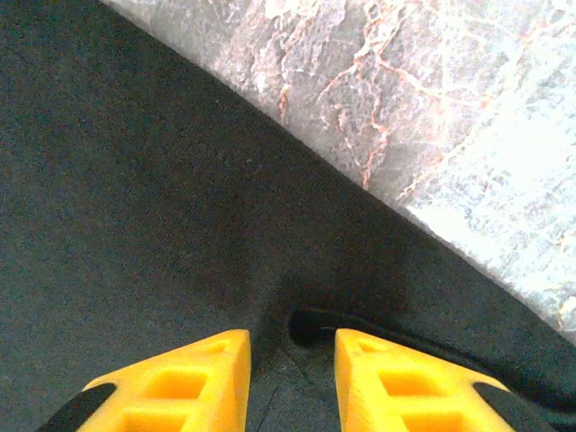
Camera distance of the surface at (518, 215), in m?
0.086
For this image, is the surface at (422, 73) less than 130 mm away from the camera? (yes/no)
yes
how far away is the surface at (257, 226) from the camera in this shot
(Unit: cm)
9.2
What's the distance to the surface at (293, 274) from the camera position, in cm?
9.5
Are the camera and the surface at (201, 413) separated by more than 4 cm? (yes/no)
yes
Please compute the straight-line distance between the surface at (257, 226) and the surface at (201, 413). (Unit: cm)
4.7
